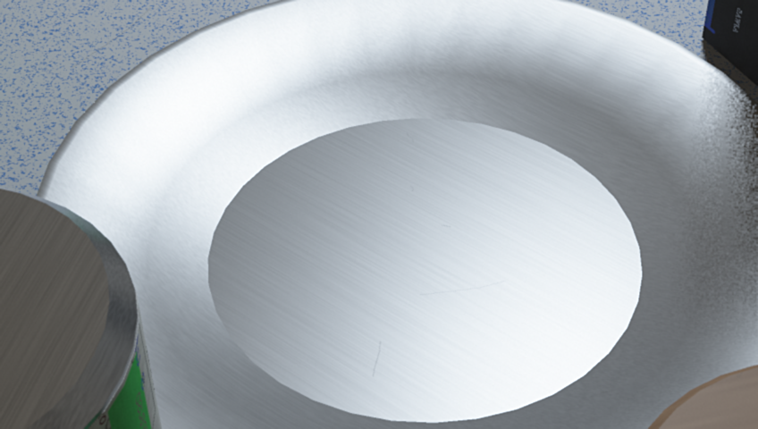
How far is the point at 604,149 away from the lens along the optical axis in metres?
0.41

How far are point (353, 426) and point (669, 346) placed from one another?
0.271 ft

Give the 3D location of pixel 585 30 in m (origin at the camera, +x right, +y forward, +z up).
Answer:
(0.064, 0.429, 0.057)

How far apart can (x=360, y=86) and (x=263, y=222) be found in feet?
0.21

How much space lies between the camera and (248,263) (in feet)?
1.25

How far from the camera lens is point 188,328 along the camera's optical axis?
357 mm

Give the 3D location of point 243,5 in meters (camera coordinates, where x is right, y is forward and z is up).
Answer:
(-0.047, 0.480, 0.072)

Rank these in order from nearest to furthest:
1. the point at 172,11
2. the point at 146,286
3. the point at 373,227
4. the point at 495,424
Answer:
the point at 495,424, the point at 146,286, the point at 373,227, the point at 172,11

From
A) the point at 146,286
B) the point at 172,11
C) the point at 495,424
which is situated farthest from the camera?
the point at 172,11

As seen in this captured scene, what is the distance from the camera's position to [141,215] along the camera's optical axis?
38.3 cm

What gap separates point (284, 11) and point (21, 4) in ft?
0.35

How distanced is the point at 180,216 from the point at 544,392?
116mm

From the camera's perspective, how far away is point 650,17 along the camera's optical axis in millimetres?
472

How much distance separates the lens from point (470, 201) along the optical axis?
398 mm

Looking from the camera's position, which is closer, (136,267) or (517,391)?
(517,391)

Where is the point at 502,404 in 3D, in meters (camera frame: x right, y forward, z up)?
(0.031, 0.342, -0.047)

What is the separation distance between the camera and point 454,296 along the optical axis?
370mm

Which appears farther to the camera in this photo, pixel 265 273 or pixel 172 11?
pixel 172 11

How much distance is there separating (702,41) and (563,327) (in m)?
0.14

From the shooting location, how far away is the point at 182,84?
16.35 inches

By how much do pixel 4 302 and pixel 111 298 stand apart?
17 mm

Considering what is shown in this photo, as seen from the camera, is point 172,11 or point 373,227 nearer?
point 373,227

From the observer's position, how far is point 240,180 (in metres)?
0.41
